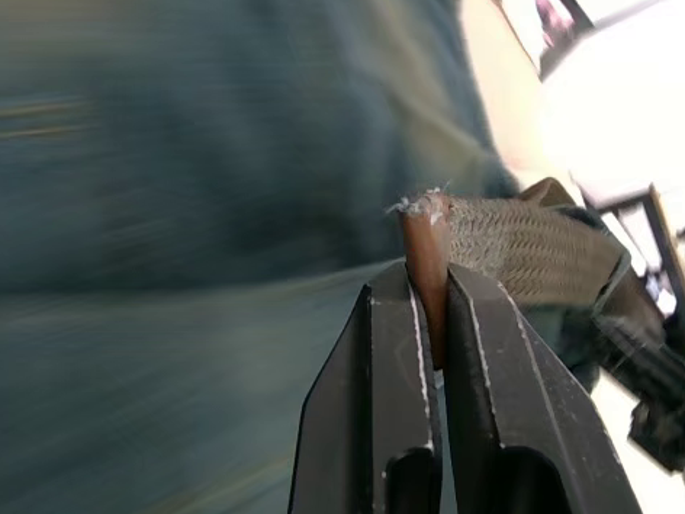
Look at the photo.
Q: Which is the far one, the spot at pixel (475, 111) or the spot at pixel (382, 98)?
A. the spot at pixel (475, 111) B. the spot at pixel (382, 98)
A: A
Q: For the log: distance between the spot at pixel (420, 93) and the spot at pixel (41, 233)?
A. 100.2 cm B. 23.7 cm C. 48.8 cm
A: B
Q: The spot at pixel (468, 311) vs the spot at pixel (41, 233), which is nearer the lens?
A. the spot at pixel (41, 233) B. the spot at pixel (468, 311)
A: B
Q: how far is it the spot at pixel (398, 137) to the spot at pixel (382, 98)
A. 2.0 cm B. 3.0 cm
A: A
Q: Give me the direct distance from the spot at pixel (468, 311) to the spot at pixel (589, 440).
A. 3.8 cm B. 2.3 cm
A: B
